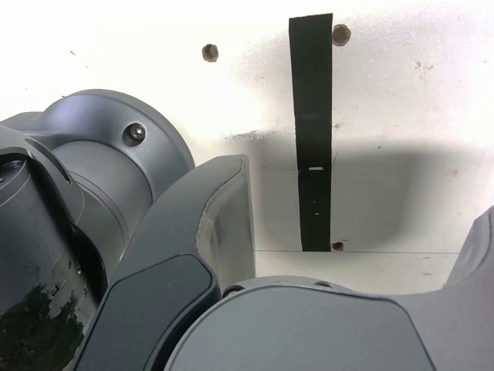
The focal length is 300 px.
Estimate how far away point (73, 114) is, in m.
0.16
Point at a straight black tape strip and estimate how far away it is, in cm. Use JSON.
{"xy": [311, 56], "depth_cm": 14.7}
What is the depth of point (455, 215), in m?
0.18
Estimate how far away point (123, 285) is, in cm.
6.9
